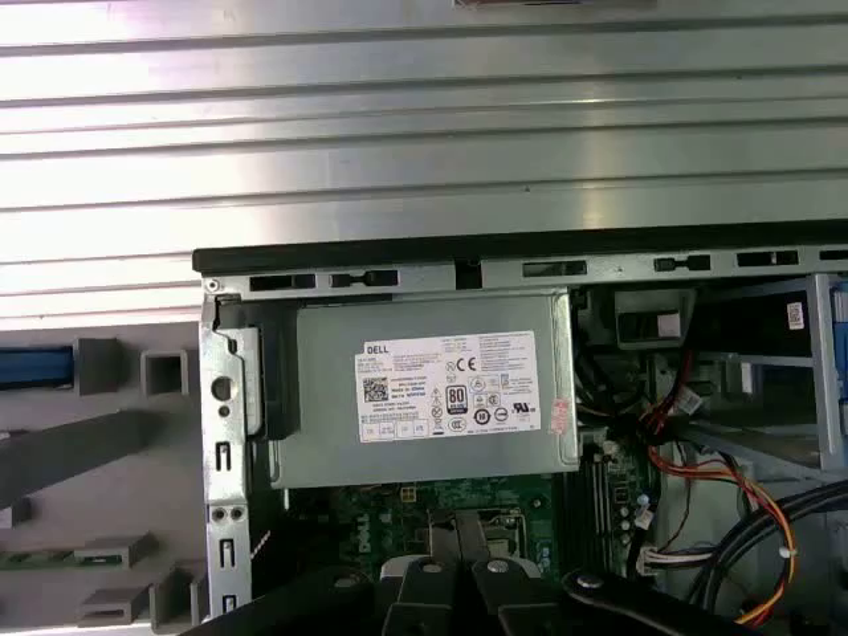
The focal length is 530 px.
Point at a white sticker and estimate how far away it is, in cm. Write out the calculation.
Position in the image: (452, 384)
Edge pixels: (356, 393), (537, 380)
Size in the image = sqrt((537 - 356)**2 + (393 - 380)**2) = 181 px
Real size ~ 7.7 cm
Depth = focal length * real size / size in the image = 530 * 7.7 / 181 = 22.5 cm
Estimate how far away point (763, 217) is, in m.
0.39
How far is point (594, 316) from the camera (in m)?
0.38
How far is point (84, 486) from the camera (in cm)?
36.4
